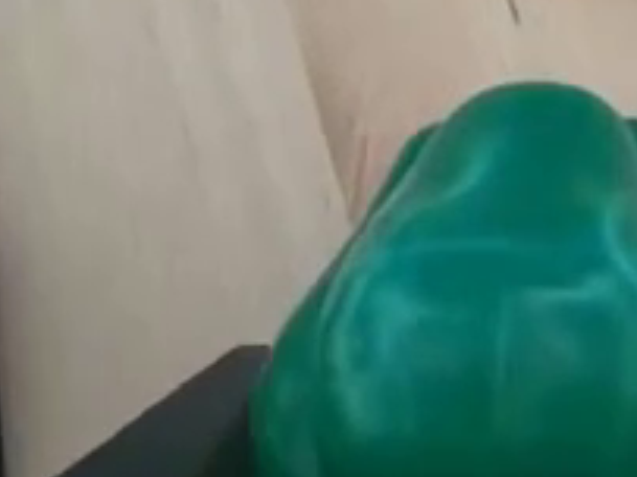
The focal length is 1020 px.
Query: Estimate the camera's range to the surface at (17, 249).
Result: About 0.16 metres.
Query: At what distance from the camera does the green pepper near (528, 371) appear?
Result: About 0.07 metres.
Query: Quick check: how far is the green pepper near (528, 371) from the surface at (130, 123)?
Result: About 0.10 metres.
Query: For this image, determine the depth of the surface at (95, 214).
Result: About 0.16 metres.
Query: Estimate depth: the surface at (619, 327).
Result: About 0.07 metres.
